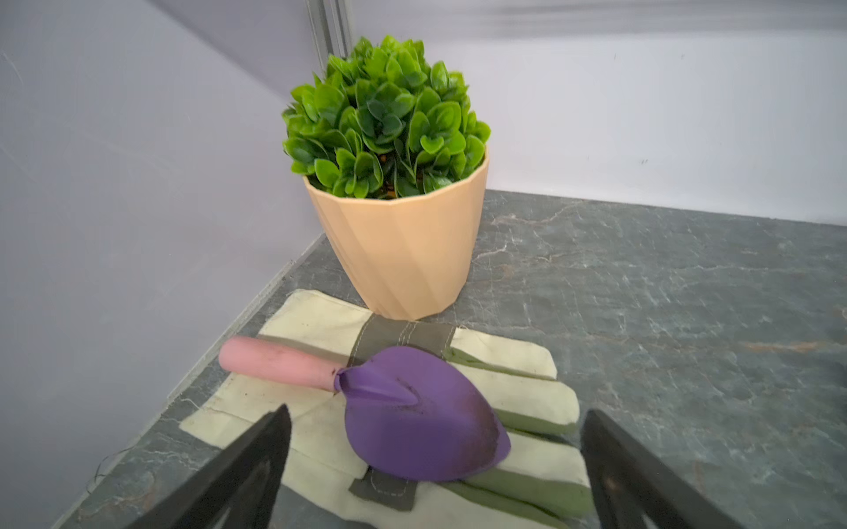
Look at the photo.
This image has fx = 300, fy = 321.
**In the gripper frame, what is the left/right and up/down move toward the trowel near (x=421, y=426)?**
Left by 0.3 cm, down by 7.2 cm.

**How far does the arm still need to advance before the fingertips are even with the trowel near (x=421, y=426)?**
5.4 cm.

